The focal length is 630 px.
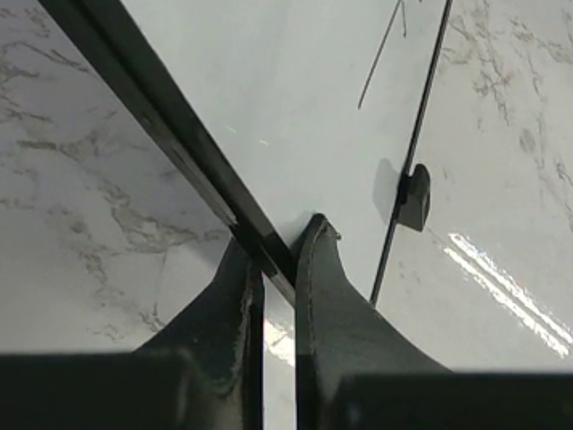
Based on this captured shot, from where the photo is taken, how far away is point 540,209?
327 millimetres

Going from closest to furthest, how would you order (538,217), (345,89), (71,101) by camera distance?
(345,89), (71,101), (538,217)

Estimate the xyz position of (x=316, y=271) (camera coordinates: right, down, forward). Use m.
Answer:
(0.006, 0.011, 0.119)

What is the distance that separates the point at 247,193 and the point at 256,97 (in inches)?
0.75

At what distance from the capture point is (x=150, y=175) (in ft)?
0.685

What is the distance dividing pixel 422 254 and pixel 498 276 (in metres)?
0.051

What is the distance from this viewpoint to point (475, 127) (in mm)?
304

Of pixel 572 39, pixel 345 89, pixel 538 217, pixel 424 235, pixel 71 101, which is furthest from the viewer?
pixel 572 39

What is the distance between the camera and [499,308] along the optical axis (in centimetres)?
30.1

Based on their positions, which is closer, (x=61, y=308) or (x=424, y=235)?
(x=61, y=308)

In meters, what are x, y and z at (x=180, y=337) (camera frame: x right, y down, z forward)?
(-0.015, 0.017, 0.088)

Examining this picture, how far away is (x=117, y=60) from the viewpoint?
3.28 inches

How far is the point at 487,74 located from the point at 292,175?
20.4 cm

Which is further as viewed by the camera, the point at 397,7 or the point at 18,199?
the point at 397,7

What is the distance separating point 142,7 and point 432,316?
220 mm

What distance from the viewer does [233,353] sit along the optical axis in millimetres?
80

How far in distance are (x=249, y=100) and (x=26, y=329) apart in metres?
0.108

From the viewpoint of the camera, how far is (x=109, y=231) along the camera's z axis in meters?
0.200

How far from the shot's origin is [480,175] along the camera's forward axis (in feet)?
0.994

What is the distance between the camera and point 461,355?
0.284 meters

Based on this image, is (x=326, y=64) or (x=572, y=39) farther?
(x=572, y=39)

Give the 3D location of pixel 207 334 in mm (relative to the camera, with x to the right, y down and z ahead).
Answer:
(-11, 16, 88)

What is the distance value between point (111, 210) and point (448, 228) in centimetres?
15.6
